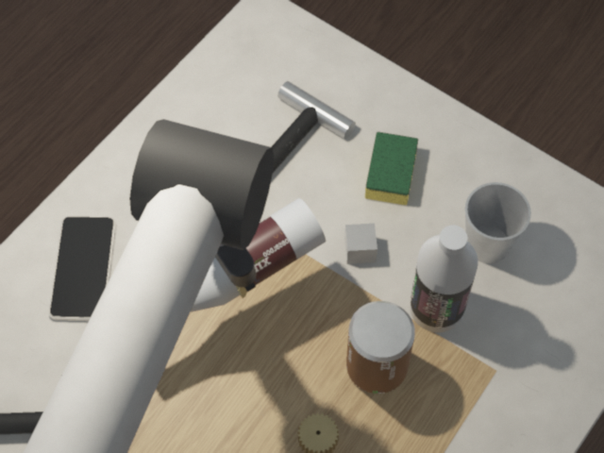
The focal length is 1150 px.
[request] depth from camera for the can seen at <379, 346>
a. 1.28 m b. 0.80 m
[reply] a
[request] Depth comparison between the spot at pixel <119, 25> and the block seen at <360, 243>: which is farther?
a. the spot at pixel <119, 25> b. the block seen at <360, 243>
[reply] a
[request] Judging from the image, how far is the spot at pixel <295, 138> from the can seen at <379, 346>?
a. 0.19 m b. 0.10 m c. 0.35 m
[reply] c
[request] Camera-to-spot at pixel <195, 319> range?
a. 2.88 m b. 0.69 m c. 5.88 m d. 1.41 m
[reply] d
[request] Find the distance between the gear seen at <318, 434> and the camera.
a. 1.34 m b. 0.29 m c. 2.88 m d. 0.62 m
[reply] a
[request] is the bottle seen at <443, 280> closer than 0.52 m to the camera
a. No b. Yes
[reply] a
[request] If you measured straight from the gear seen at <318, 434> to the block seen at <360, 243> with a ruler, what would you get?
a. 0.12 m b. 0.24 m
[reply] b
